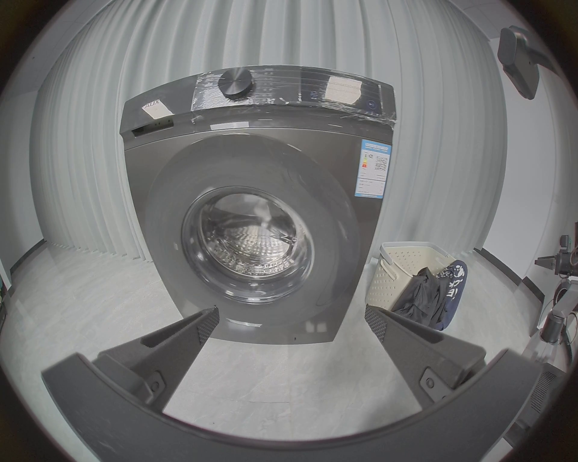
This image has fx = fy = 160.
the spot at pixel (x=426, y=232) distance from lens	99.0cm
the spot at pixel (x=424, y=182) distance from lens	81.8cm
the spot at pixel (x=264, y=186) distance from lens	25.5cm
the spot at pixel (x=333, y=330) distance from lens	50.1cm
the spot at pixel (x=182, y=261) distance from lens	33.0cm
